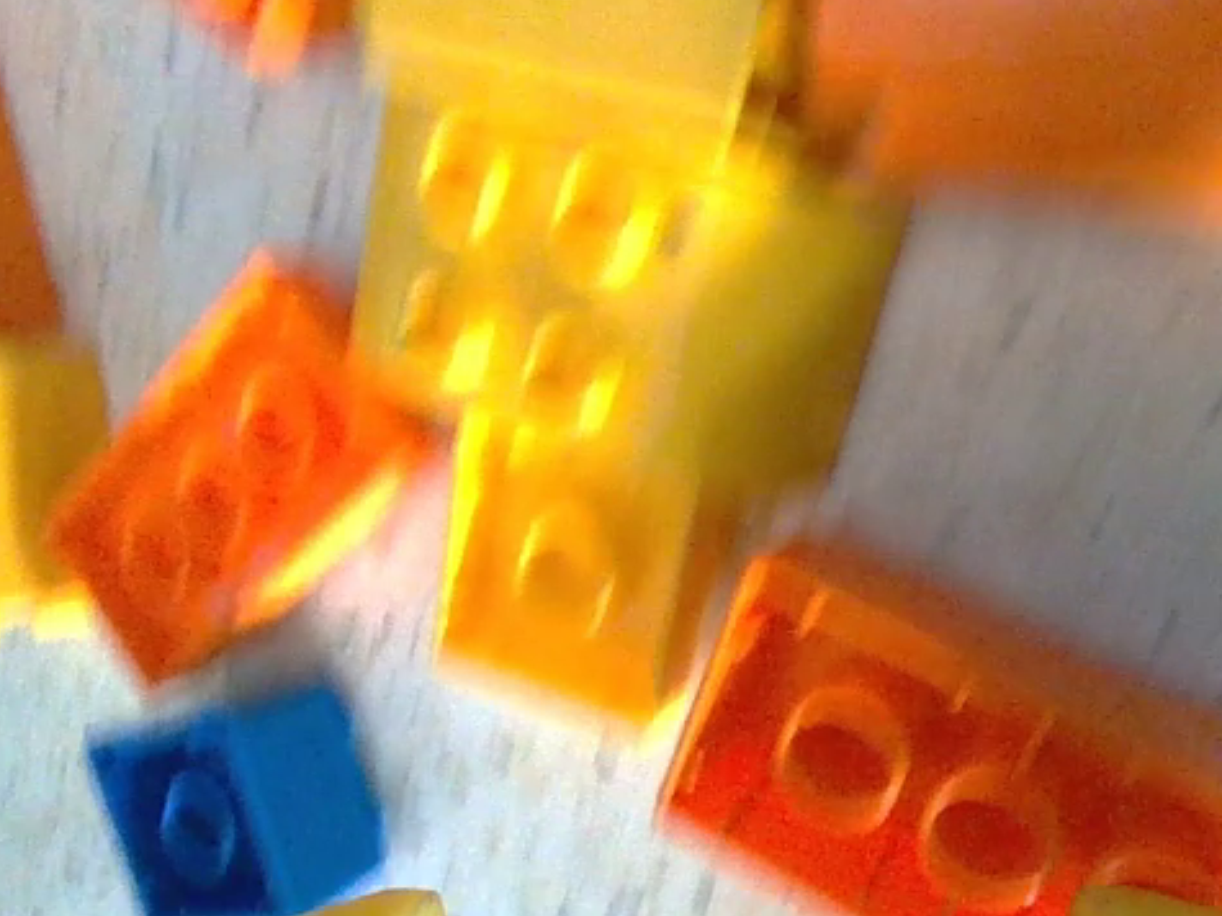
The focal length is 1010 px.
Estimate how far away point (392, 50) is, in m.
0.09
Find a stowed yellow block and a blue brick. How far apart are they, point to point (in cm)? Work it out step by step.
Stowed yellow block: pixel (6, 412), depth ≈ 14.0 cm
Blue brick: pixel (240, 806), depth ≈ 13.8 cm
Offset across the image ≈ 6.5 cm
Depth offset = 14.0 - 13.8 = 0.2 cm
Total distance = √(offset across the image² + depth offset²) = √(6.5² + 0.2²) = 6.5 cm
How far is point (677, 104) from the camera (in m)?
0.08
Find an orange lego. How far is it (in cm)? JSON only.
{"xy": [917, 760], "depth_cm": 9.9}
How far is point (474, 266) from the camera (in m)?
0.10
